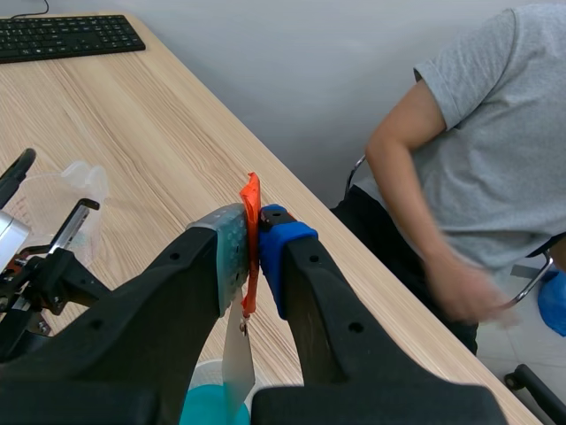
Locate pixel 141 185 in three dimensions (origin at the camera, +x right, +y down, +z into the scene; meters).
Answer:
(-0.212, -0.036, 0.500)

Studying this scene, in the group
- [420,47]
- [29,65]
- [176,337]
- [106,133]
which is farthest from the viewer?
[420,47]

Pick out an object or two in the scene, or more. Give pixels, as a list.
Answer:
- orange tag (251, 199)

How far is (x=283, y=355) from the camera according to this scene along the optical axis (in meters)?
0.40

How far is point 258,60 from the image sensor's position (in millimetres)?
857

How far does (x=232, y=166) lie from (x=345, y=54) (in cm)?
46.7

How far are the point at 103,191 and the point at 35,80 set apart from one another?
30.3 cm

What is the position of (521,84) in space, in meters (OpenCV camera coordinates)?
(0.399, -0.216, 0.586)

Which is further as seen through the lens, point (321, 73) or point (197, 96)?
point (321, 73)

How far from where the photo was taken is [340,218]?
0.83 meters

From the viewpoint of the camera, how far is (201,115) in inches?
24.80

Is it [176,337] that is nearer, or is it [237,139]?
[176,337]

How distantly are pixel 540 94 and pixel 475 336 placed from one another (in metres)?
0.50

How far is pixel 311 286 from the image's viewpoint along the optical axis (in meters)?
0.08

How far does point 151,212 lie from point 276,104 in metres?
0.58

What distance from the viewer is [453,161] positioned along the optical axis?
687 millimetres

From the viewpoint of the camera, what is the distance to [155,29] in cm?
80.4

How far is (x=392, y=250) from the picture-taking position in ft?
2.46
